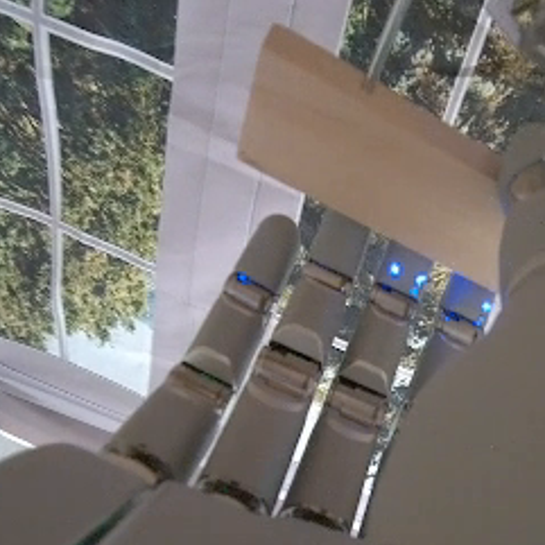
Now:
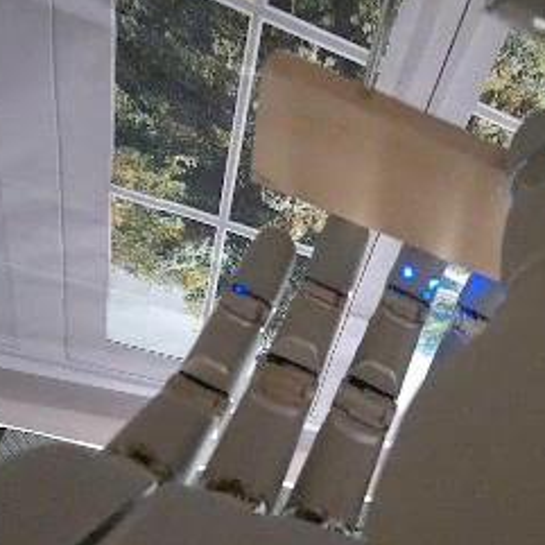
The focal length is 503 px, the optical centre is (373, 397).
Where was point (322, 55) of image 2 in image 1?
hidden
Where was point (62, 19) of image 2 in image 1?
[264, 189]
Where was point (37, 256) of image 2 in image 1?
hidden
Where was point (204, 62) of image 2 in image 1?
hidden
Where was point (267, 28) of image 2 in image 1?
hidden
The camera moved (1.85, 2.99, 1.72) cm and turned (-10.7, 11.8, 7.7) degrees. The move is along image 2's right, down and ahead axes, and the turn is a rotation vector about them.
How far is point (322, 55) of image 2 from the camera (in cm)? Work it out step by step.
Match in image 1: hidden, so can't triangulate
Depth ≈ 46.6 cm
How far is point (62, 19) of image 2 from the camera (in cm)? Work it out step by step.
Match in image 1: (264, 189)
Lens distortion: small, but non-square pixels can throw off triangulation
Depth ≈ 43.6 cm
